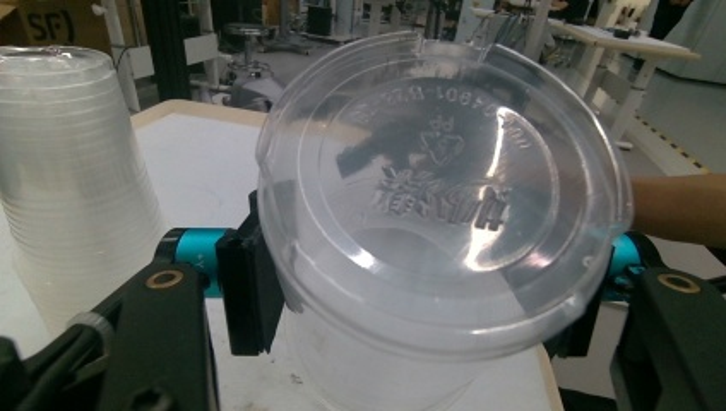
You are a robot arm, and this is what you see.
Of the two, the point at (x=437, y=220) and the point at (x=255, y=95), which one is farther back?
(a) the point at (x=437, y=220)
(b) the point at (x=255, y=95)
(b)
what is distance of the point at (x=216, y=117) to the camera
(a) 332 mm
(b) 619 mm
(b)
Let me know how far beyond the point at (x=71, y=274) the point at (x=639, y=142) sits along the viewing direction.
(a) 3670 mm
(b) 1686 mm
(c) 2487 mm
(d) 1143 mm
(c)
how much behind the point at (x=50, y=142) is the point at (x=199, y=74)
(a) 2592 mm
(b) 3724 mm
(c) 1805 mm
(a)
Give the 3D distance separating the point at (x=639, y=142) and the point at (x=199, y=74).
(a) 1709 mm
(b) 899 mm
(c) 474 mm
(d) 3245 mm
(d)
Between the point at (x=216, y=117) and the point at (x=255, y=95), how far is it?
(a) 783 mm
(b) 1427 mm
(b)
